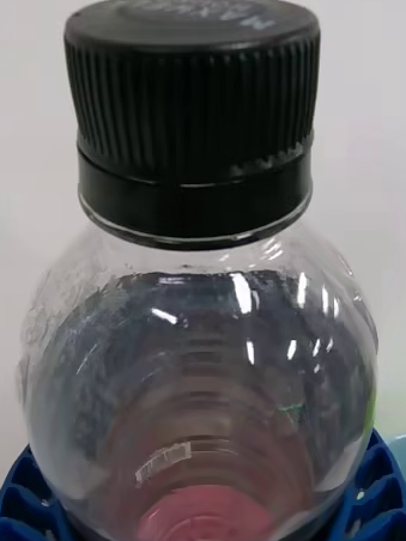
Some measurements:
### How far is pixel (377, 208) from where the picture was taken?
~14.2 in

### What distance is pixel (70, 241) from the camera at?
~9.8 in

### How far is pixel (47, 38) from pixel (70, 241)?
~3.8 in

